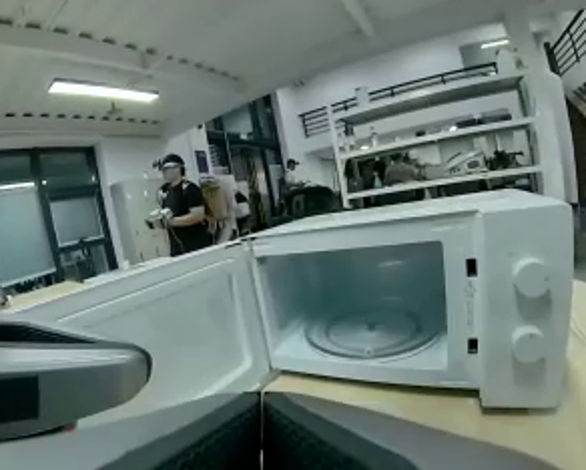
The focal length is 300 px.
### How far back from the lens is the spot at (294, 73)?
The spot at (294, 73) sits about 12.0 ft away.

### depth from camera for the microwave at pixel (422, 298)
It's 2.0 ft away.

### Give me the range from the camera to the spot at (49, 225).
The camera is 11.1 ft from the spot at (49, 225).

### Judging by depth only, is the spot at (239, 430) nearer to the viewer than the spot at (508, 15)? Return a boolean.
true

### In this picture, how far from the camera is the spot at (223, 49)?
I'd estimate 9.9 ft.

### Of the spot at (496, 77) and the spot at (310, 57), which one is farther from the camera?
The spot at (310, 57).

